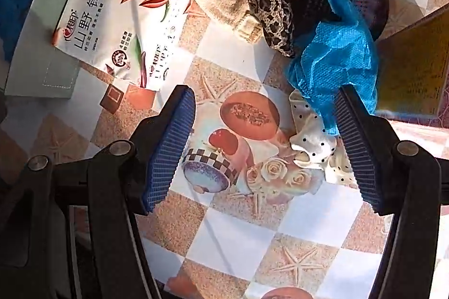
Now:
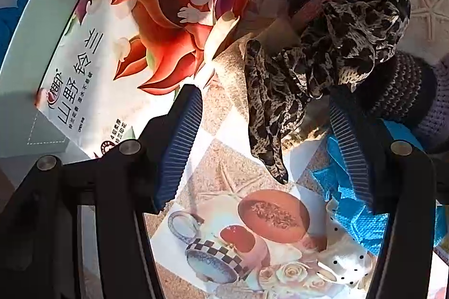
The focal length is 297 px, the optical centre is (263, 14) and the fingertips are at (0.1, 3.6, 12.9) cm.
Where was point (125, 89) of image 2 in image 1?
[130, 9]
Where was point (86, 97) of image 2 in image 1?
[99, 22]
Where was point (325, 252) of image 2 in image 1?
[295, 136]
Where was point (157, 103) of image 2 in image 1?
[155, 13]
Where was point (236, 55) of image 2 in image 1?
out of view
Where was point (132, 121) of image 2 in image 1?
[136, 30]
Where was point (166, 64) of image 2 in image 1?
out of view
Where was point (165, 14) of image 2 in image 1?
out of view
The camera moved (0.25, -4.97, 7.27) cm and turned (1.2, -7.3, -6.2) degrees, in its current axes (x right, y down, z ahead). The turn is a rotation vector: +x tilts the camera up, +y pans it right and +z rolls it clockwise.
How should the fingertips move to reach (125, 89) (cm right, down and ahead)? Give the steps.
In image 1: (130, 9)
Lens distortion: too large to triangulate
Estimated depth ≈ 14.3 cm
Right of the camera ≈ -7.4 cm
Down from the camera ≈ 4.1 cm
From the fingertips = (right, down, depth) - fingertips = (-7.4, 4.1, 14.3) - (0.1, 3.6, 12.9) = (-7.5, 0.5, 1.4) cm
Is that point where the fingertips would close? no
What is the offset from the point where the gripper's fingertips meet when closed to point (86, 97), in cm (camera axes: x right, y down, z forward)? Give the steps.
In image 1: (99, 22)
Lens distortion: too large to triangulate
Estimated depth ≈ 14.3 cm
Right of the camera ≈ -10.2 cm
Down from the camera ≈ 4.8 cm
From the fingertips = (right, down, depth) - fingertips = (-10.2, 4.8, 14.3) - (0.1, 3.6, 12.9) = (-10.3, 1.2, 1.4) cm
Is that point where the fingertips would close? no
